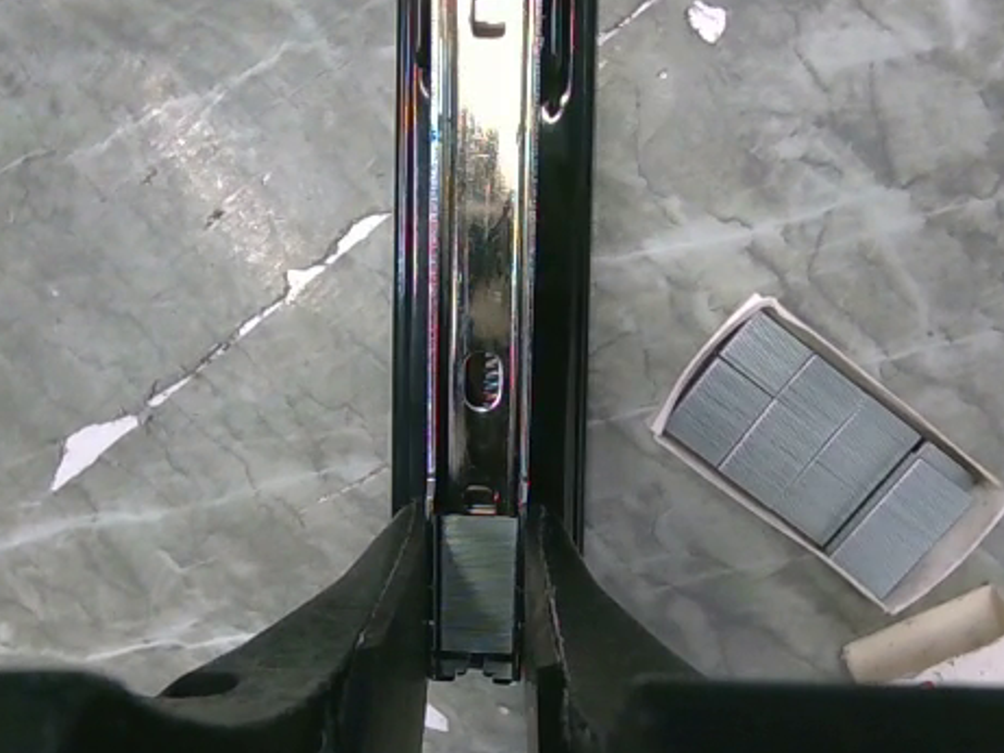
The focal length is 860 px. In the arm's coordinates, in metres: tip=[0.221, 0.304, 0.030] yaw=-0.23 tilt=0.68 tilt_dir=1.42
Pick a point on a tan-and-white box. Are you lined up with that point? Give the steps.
Tan-and-white box: pixel (994, 499)
Where the gripper would land if it went straight down: (477, 531)
Gap right in the image ≈ 0.089 m
Gap up in the image ≈ 0.004 m
Image right, in the arm's axes = (cos(yaw), sin(yaw)) = (cos(-0.23), sin(-0.23)) = (0.974, -0.228)
Image up, in the arm's axes = (-sin(yaw), cos(yaw)) = (0.228, 0.974)
Move = gap right * image right + gap up * image up = 0.089 * (0.974, -0.228) + 0.004 * (0.228, 0.974) = (0.088, -0.016) m
New position = tip + move = (0.221, 0.304) + (0.088, -0.016) = (0.309, 0.288) m
Distance to move = sqrt(0.088^2 + (-0.016)^2) = 0.089 m
Lined up (within 0.02 m)? 0.089 >= 0.02, so no
